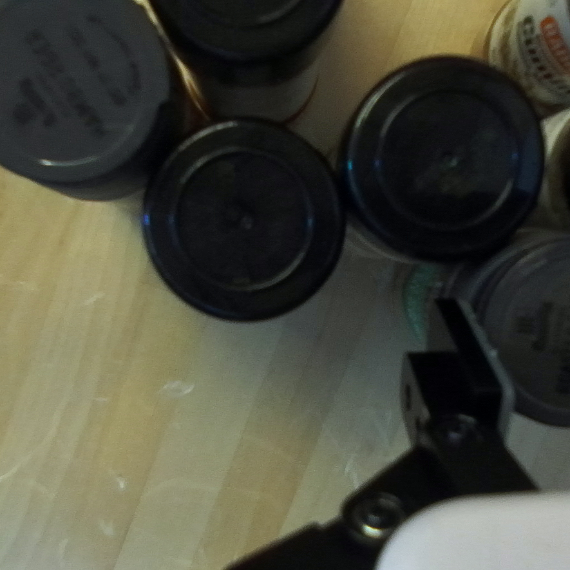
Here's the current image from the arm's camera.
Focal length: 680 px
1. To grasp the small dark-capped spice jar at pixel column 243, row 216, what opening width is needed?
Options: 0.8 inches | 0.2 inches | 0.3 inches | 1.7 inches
1.7 inches
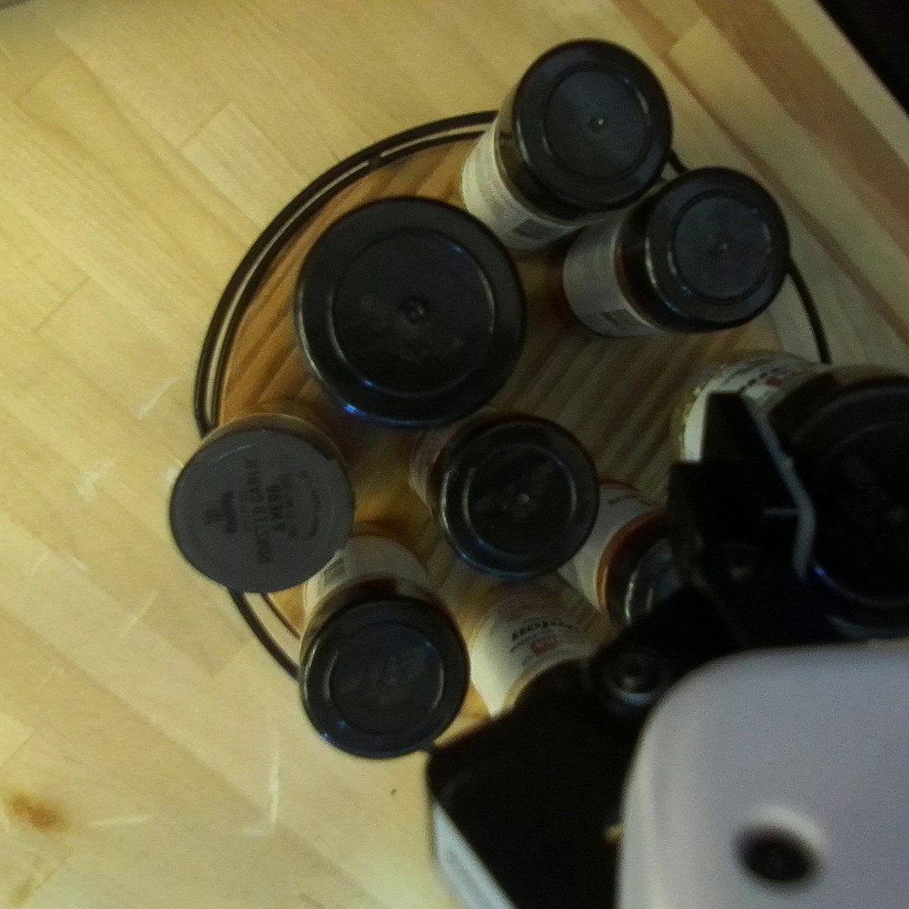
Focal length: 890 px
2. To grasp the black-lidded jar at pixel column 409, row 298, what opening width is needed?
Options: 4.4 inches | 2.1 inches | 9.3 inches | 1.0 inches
2.1 inches
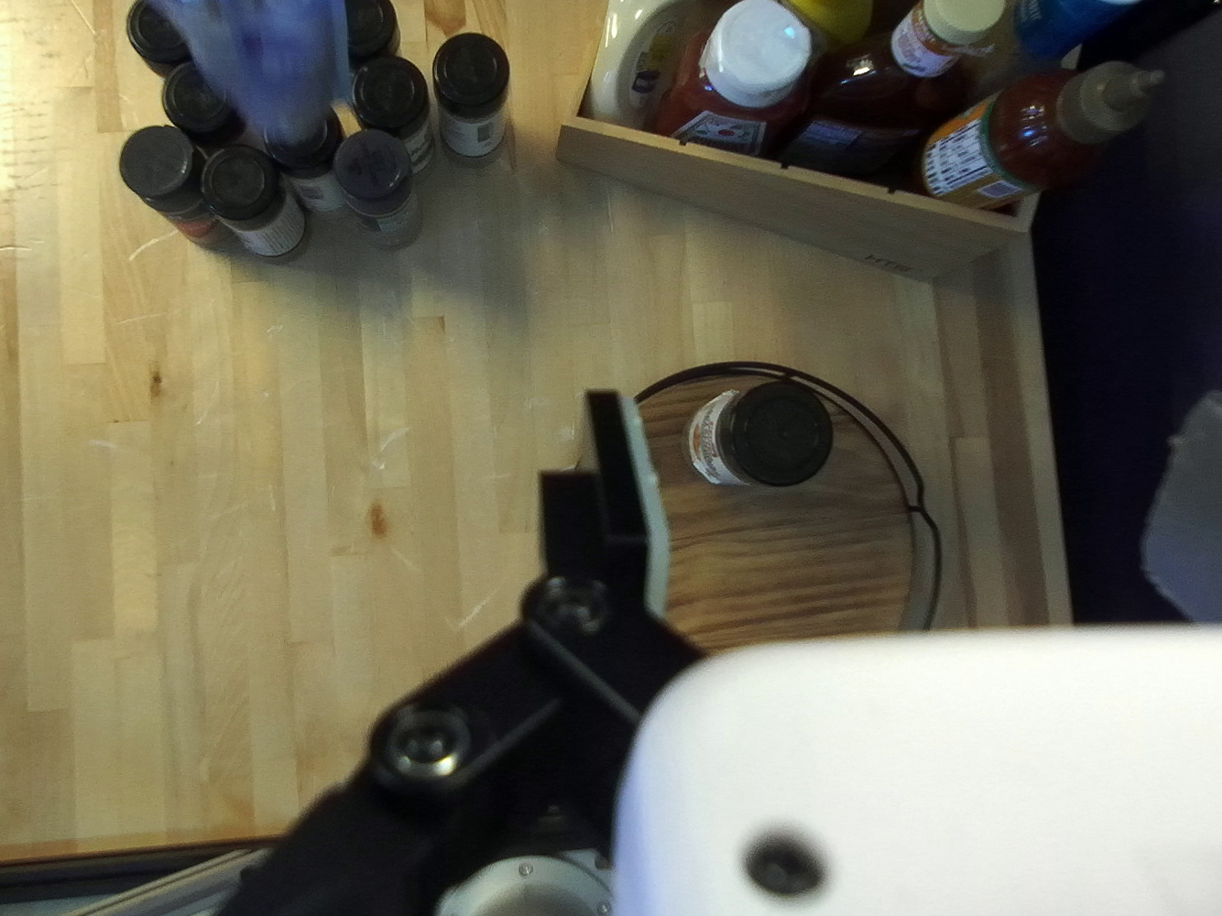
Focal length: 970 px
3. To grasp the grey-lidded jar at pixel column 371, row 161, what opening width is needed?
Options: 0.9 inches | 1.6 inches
1.6 inches
